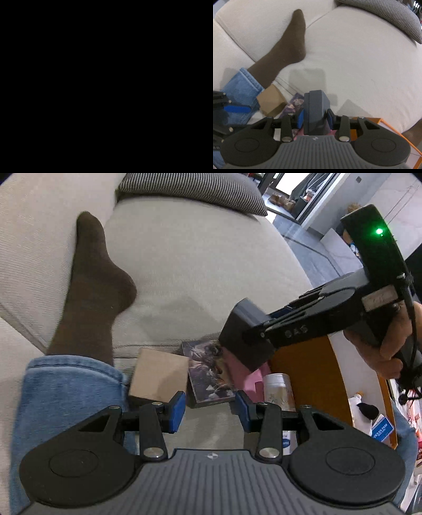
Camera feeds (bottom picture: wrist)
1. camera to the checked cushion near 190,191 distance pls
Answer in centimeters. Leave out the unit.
43.1
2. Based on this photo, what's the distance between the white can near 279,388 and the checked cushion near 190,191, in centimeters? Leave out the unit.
57.3
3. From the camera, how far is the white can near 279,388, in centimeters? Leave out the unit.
23.0
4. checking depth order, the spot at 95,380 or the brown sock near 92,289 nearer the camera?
spot at 95,380
